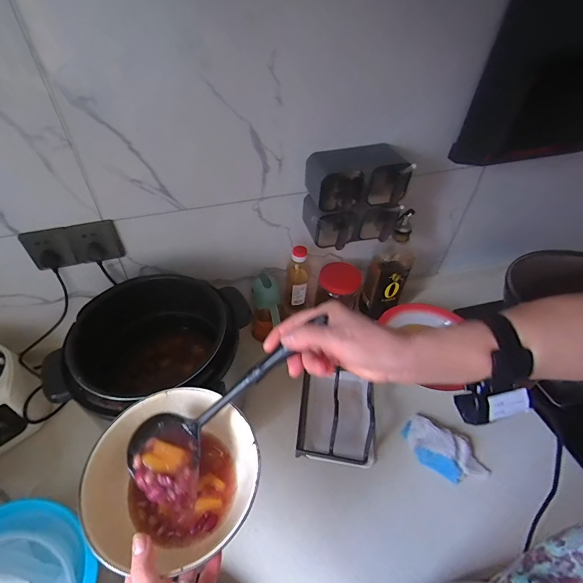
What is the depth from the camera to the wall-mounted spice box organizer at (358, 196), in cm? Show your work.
Opposite edges: (305, 168), (415, 168)
Physical size parallel to the image plane ≈ 21.8 cm
Apparent size = 415 − 305 = 110 px
Focal length ≈ 340 px
Distance = focal length × physical size ÷ apparent size = 340 × 21.8 ÷ 110 = 67.4 cm
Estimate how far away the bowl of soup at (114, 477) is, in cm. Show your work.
Opposite edges: (174, 388), (173, 577)
Physical size parallel to the image plane ≈ 23.5 cm
Apparent size = √((174 − 173)² + (577 − 388)²) = 189 px
Distance = focal length × physical size ÷ apparent size = 340 × 23.5 ÷ 189 = 42.3 cm
